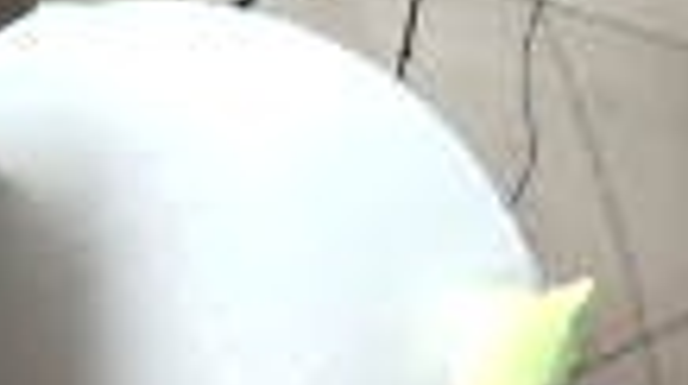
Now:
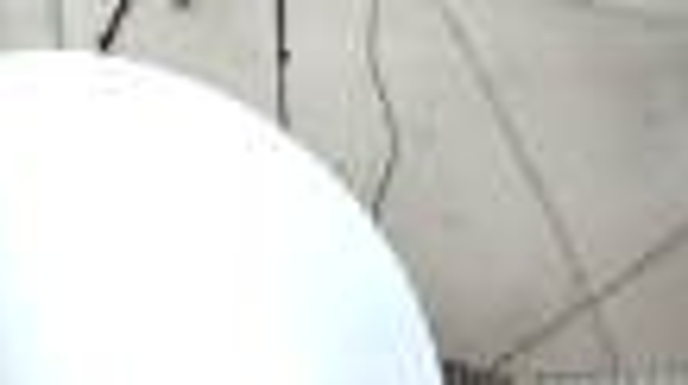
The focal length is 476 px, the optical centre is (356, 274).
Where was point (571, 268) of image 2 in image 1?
[633, 304]
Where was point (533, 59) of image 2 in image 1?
[624, 92]
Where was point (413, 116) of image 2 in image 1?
[506, 130]
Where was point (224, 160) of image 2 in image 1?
[393, 147]
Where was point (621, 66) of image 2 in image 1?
out of view
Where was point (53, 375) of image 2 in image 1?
[216, 324]
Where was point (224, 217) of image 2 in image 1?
[389, 201]
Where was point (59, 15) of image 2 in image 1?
out of view
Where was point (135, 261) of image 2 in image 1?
[307, 228]
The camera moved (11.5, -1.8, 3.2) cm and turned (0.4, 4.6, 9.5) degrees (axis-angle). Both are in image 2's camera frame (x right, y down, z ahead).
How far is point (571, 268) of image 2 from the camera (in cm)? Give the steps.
Match in image 1: (633, 304)
Lens distortion: too large to triangulate
Depth ≈ 176.6 cm
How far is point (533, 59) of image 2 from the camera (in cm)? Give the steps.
Match in image 1: (624, 92)
Lens distortion: too large to triangulate
Depth ≈ 210.3 cm
